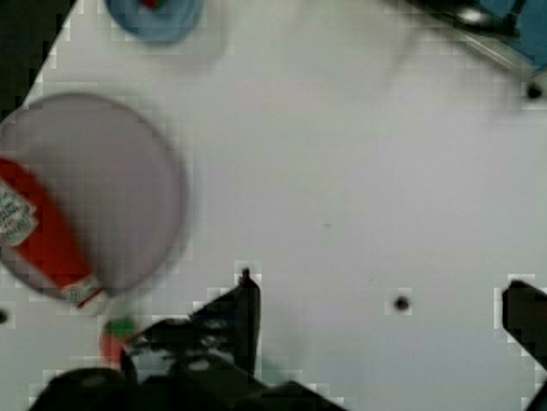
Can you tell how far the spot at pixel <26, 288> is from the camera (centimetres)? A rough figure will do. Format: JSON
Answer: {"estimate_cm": 61}
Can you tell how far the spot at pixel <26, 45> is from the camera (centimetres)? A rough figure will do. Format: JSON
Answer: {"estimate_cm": 137}
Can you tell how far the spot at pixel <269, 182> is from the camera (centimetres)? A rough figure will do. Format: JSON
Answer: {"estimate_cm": 62}
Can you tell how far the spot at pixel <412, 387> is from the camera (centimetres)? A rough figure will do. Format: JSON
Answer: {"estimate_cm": 61}
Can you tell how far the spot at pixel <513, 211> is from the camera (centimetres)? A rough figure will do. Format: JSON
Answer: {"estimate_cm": 63}
